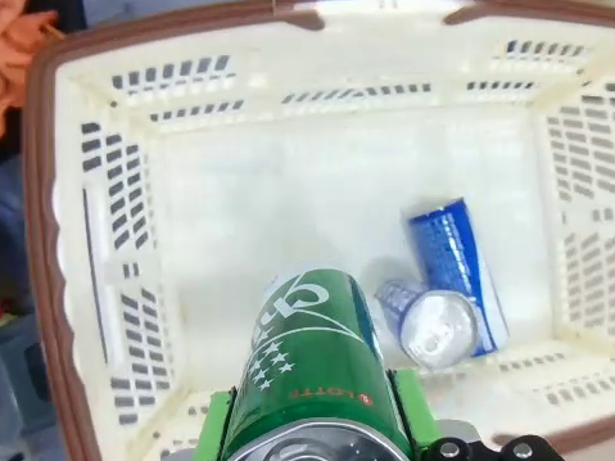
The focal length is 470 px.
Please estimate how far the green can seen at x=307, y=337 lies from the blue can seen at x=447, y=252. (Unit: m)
0.244 m

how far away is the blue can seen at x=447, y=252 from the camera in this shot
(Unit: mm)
362 mm

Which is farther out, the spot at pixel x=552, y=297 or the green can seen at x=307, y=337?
the spot at pixel x=552, y=297

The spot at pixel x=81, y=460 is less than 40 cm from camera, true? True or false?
true

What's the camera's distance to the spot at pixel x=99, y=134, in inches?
11.2 in

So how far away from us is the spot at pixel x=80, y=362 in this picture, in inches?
8.3 in

